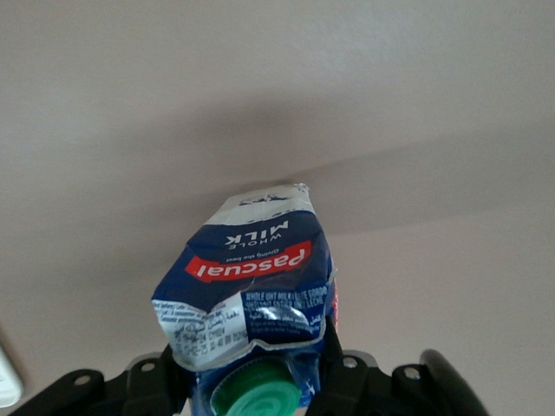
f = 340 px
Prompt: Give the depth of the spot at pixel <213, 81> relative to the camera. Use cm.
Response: 31.7 cm.

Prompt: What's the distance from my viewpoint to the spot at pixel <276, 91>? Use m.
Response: 0.317 m.

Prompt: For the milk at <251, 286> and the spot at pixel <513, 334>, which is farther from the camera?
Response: The spot at pixel <513, 334>.

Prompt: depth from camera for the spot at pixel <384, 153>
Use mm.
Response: 332 mm.

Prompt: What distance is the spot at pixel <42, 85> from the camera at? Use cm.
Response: 32.8 cm.

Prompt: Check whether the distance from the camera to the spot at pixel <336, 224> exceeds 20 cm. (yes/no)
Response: Yes.

